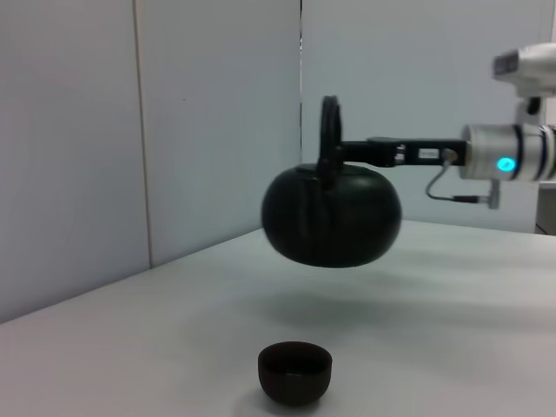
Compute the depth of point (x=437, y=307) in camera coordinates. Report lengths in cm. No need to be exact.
I'd say 53 centimeters.
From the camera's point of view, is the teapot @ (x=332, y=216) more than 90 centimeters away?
no
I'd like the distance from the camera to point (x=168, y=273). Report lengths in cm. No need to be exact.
Point (x=168, y=273) sits about 65 centimeters away.
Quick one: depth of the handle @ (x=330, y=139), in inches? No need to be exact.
Roughly 16 inches.
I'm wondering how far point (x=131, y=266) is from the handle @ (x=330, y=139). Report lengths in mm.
Somewhere around 338 millimeters.
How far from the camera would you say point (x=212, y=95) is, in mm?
740 millimeters.
